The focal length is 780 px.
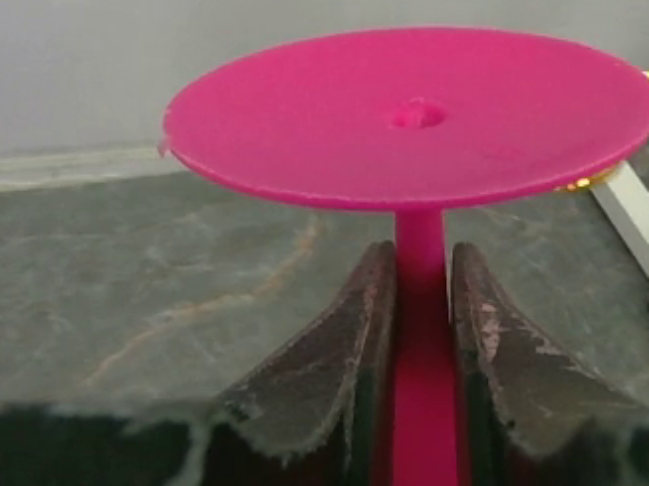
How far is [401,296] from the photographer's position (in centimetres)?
12.6

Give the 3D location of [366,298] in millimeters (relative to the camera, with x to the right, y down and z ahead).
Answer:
(6, 8, 114)

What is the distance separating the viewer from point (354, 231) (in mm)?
536

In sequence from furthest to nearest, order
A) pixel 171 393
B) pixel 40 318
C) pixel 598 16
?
1. pixel 598 16
2. pixel 40 318
3. pixel 171 393

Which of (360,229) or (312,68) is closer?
(312,68)

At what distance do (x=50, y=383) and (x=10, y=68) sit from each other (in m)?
0.192

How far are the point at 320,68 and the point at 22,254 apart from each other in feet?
1.415

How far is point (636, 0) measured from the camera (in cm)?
52.7

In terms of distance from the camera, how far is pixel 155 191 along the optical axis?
554mm

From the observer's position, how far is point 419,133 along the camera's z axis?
4.34 inches

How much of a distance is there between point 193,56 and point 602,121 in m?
0.430

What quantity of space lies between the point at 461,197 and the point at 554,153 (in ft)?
0.053

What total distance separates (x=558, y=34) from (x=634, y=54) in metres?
0.079

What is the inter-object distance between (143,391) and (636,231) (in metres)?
0.330

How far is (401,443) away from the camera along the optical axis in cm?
12.7

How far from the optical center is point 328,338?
10.0 cm

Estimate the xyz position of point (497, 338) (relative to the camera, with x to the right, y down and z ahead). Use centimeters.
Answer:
(2.2, 1.2, 9.7)

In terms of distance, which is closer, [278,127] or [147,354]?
[278,127]

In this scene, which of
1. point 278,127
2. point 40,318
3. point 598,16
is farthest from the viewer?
point 598,16

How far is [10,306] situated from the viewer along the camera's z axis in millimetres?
496

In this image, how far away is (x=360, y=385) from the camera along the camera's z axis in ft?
0.283

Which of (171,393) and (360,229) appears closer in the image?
(171,393)

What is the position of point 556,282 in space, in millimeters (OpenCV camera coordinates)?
(156, 27, 511)
